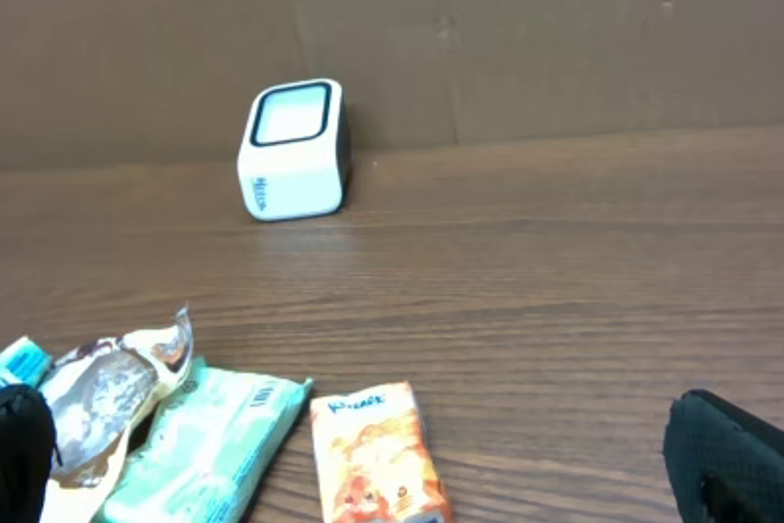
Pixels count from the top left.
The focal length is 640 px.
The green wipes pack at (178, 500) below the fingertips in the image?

Yes.

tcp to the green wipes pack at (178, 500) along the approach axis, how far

I'd say 12.5 centimeters.

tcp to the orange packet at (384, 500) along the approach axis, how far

I'd say 11.3 centimeters.

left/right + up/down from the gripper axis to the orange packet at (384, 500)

Aligning the claw with the orange packet at (384, 500) in the tool frame takes 0.8 centimeters to the right and 15.5 centimeters down.

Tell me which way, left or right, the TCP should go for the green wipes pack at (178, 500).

Going by the photo, left.

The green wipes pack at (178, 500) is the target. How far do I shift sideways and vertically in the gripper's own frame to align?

You'd move 8.2 centimeters to the left and 17.1 centimeters down.

